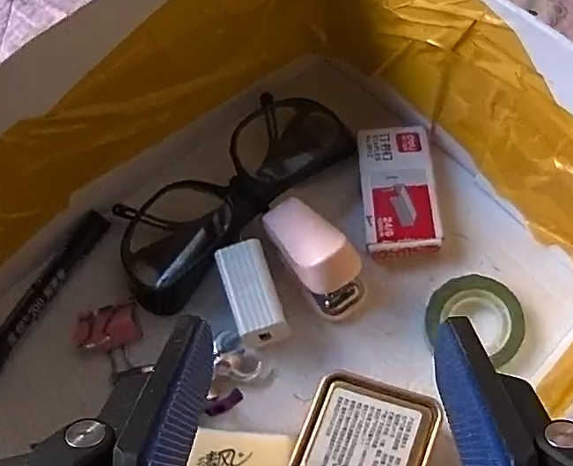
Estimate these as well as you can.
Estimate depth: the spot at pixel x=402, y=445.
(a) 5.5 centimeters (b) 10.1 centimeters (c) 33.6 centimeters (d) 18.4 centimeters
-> (d) 18.4 centimeters
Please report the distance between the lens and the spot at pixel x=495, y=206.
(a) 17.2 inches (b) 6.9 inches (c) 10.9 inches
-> (c) 10.9 inches
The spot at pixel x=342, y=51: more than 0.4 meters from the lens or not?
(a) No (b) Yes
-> (a) No
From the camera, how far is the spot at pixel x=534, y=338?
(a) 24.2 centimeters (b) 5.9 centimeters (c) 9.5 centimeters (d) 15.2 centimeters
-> (a) 24.2 centimeters
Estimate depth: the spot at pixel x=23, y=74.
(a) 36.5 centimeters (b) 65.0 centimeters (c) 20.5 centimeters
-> (c) 20.5 centimeters
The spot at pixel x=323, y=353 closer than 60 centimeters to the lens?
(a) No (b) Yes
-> (b) Yes
